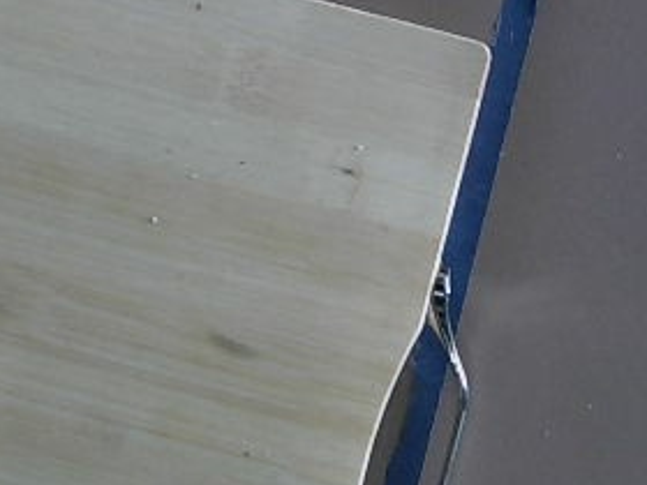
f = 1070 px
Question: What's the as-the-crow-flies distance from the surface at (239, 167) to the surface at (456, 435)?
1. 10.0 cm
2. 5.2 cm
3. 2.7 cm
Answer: 1

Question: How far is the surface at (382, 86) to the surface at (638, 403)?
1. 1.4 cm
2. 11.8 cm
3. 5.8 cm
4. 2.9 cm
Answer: 2

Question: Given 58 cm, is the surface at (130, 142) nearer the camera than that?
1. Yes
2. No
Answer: 1

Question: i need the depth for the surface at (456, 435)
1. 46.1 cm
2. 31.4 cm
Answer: 2

